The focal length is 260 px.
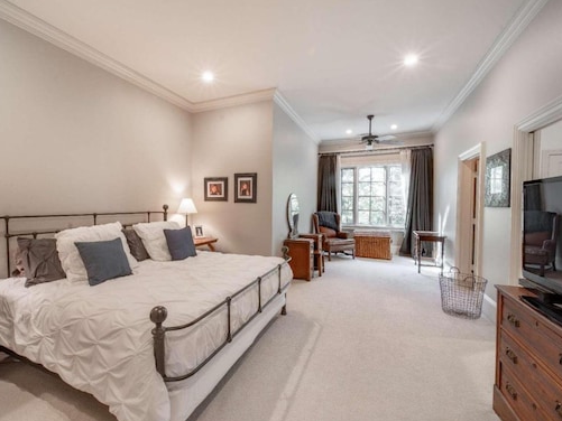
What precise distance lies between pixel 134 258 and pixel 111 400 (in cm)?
165

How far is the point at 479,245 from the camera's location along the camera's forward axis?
3692 millimetres

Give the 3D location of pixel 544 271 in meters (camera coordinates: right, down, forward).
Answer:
(1.60, 0.37, 1.76)

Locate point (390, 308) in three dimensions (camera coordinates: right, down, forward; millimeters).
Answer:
(1429, 1303, 3637)

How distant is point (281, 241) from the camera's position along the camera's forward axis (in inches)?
185

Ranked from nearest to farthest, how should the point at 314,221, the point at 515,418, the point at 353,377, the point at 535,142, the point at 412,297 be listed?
the point at 515,418 < the point at 353,377 < the point at 535,142 < the point at 412,297 < the point at 314,221

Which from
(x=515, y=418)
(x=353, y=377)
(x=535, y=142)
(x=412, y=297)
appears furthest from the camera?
(x=412, y=297)

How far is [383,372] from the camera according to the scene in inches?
89.7

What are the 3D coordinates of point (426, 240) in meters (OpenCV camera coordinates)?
(2.90, 0.60, 5.59)

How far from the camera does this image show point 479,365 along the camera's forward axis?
2445 mm

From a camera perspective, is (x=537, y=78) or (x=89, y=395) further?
(x=537, y=78)

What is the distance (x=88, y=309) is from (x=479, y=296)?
410cm

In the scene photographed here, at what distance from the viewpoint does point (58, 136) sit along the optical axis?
8.56 feet

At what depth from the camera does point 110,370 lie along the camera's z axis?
139 centimetres

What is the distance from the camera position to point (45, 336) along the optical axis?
5.56 feet

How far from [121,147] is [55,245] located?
158 cm

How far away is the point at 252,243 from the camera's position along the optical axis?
173 inches

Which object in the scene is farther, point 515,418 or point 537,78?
point 537,78

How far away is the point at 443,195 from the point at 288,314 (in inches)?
174

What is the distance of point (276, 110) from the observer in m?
4.37

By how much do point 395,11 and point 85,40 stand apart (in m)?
3.19

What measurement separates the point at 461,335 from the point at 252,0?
153 inches
